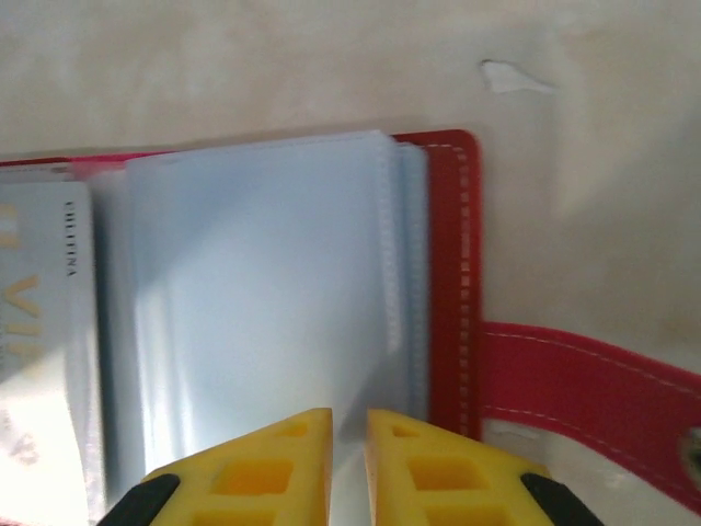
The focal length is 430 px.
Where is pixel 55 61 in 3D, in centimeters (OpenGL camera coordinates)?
(-8.1, 5.7, -11.7)

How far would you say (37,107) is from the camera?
0.119 meters

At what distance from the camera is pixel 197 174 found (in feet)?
0.315

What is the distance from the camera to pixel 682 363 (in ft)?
0.288

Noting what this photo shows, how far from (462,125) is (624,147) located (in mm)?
34

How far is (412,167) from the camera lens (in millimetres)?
92

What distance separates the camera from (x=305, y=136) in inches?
4.06

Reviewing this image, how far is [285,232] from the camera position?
0.092 m

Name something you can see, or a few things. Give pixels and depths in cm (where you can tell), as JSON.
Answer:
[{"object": "red strap", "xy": [581, 385], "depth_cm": 8.8}, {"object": "clear sleeves", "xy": [253, 297]}]

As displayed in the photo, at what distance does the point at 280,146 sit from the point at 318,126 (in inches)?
0.55

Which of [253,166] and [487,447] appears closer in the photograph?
[487,447]

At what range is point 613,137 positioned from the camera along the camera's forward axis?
0.293ft

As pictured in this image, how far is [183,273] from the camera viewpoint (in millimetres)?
98

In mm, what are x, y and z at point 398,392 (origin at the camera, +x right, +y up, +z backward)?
(10, -26, -90)

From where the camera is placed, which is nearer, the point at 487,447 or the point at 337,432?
the point at 487,447

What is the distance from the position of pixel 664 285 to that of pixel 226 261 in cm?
9.3

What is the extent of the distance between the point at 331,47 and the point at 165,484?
3.73 inches
